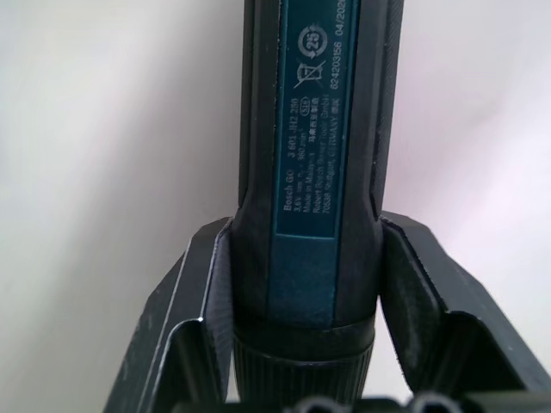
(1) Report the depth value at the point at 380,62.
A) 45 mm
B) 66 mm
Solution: B
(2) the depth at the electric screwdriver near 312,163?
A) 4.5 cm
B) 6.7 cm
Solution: B
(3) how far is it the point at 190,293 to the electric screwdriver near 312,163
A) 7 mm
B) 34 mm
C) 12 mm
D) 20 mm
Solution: B
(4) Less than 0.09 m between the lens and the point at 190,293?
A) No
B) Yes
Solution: B
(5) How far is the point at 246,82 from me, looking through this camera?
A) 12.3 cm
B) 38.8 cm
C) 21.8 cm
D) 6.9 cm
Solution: D
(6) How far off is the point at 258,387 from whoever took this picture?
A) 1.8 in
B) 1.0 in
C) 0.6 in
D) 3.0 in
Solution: D
